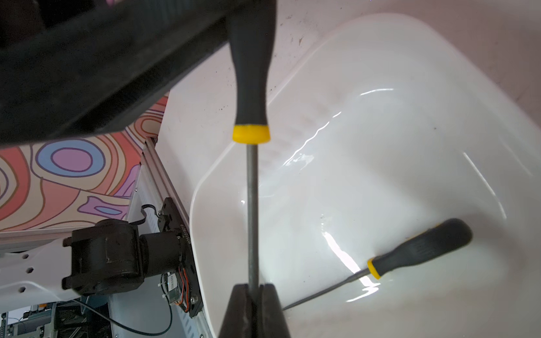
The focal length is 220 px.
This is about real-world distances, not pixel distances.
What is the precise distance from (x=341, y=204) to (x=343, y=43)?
114mm

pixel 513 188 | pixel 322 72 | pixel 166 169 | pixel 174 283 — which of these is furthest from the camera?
pixel 166 169

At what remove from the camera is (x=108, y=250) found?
0.911ft

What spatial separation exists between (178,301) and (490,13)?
17.74 inches

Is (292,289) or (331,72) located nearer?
(331,72)

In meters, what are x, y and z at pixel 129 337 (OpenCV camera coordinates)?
(-0.364, 0.407, 0.538)

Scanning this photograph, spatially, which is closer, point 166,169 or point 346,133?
point 346,133

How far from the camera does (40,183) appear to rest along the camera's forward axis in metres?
0.468

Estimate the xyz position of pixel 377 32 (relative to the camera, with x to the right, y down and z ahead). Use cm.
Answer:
(6.3, -7.5, 13.4)

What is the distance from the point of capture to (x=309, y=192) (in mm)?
213

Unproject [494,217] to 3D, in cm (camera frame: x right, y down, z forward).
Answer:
(12.4, 2.5, 12.8)

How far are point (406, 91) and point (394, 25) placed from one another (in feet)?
0.180

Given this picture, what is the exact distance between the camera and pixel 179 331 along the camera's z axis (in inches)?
14.29

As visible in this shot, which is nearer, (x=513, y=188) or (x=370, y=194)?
(x=513, y=188)

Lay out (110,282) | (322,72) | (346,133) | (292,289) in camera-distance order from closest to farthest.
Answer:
(322,72), (346,133), (292,289), (110,282)

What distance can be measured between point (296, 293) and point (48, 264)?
0.955 ft

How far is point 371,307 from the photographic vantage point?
16.9 centimetres

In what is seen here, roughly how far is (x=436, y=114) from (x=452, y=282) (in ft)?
0.323

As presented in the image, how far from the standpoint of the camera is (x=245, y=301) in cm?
7.9

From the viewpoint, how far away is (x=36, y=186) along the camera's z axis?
1.533 ft

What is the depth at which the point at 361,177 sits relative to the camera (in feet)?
0.594

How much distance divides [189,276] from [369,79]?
13.40 inches

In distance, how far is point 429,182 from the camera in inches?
5.91
